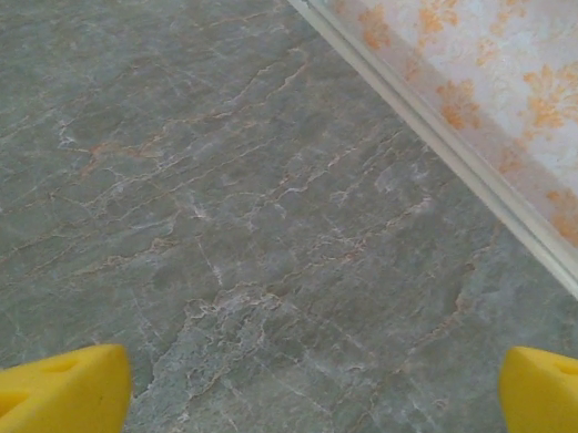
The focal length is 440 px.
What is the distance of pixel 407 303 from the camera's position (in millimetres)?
227

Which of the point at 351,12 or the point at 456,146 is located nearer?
the point at 456,146

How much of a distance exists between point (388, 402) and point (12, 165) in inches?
9.63

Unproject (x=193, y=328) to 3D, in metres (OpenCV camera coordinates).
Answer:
(-0.045, 0.053, 0.210)

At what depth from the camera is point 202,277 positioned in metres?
0.226

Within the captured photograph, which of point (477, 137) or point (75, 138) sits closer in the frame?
point (75, 138)

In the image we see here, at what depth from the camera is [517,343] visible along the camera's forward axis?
21.8 cm

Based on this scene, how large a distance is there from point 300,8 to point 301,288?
1.091 ft

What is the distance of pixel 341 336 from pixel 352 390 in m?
0.026

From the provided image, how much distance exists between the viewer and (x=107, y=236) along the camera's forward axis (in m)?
0.237

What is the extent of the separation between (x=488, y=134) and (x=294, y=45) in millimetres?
184

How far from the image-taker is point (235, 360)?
0.662 ft

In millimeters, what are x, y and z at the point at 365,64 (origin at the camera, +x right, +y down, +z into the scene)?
(71, -141, 393)

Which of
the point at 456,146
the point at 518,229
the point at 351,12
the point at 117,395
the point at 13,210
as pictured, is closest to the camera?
the point at 117,395

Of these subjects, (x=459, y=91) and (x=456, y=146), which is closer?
(x=456, y=146)

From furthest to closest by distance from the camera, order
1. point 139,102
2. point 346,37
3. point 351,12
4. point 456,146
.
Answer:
point 351,12 > point 346,37 > point 456,146 > point 139,102

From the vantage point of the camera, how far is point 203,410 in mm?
188

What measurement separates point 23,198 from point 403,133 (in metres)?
0.244

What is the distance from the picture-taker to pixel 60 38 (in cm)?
34.1

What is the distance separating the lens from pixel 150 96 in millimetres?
309

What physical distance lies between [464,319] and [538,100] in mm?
192

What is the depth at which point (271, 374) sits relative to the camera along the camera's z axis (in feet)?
0.654

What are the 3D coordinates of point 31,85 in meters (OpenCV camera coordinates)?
(-0.177, -0.090, 0.304)
